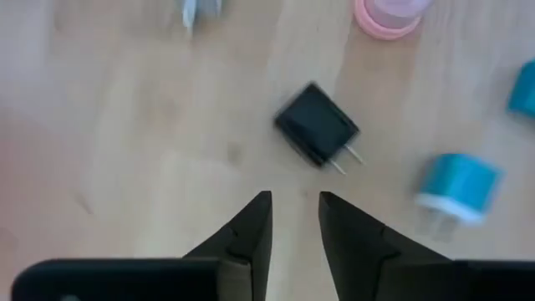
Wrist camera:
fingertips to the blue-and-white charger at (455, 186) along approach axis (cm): 3.7
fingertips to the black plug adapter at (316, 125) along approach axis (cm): 6.1
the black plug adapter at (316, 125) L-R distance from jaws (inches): right by 0.7
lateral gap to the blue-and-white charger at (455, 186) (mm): right by 92
